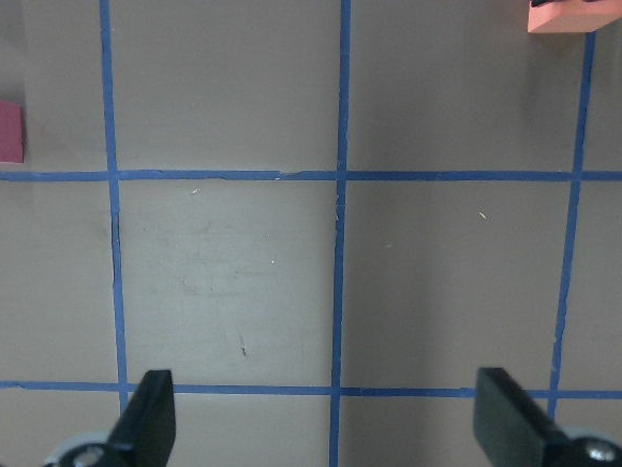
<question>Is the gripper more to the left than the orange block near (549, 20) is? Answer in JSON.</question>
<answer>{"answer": true}</answer>
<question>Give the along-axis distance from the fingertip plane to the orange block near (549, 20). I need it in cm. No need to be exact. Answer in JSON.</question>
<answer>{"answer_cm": 34}</answer>
